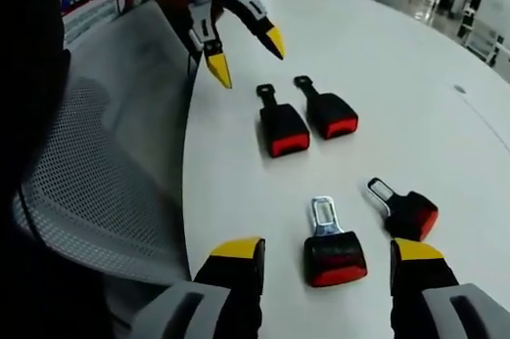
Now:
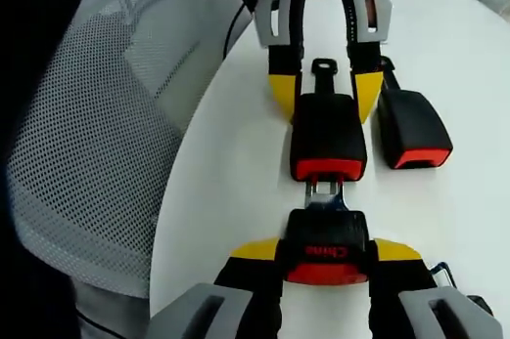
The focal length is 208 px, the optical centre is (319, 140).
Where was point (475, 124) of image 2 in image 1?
[377, 102]
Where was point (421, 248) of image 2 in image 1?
[359, 178]
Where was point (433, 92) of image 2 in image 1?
[342, 90]
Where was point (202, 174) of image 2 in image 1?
[206, 173]
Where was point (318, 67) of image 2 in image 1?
[261, 91]
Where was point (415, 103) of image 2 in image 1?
[329, 99]
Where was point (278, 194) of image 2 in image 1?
[262, 169]
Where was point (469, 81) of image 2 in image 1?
[370, 75]
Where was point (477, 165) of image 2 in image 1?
[383, 126]
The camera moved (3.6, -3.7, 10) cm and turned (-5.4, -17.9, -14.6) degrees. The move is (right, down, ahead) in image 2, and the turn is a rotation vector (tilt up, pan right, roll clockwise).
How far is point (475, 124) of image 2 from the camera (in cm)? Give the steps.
Match in image 1: (377, 102)
Lens distortion: too large to triangulate
Estimated depth ≈ 20.1 cm
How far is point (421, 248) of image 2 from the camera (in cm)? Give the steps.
Match in image 1: (359, 178)
Lens distortion: too large to triangulate
Estimated depth ≈ 12.8 cm
